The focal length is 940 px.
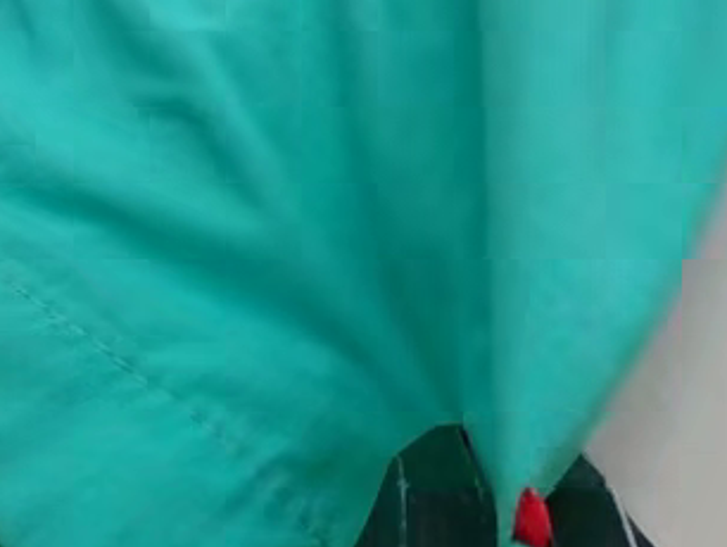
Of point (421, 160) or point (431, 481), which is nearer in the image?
point (431, 481)

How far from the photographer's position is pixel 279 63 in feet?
0.361

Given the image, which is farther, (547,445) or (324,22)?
(324,22)

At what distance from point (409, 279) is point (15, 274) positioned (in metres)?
0.042

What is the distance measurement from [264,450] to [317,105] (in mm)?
40

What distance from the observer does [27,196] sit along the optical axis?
10.6 centimetres

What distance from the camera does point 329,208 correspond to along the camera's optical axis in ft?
0.341

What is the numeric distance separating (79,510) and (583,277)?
5.1 cm

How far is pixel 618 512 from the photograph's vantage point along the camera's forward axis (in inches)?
2.68

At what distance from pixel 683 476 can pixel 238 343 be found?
0.048 meters

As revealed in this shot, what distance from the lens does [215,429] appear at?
93 mm

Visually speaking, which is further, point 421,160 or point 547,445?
point 421,160

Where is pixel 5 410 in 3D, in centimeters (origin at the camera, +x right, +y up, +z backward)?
(-3.5, -1.3, -9.2)

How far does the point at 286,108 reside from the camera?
0.356 ft

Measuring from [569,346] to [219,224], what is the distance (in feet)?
0.143

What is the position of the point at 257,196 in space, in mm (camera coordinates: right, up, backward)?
(-12, 8, -105)

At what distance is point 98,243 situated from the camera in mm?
103

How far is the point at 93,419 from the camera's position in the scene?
0.092 m

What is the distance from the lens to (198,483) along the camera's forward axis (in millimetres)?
90

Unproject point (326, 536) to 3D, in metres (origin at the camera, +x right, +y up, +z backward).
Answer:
(-0.004, -0.025, -0.088)

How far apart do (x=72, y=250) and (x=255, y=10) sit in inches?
1.38
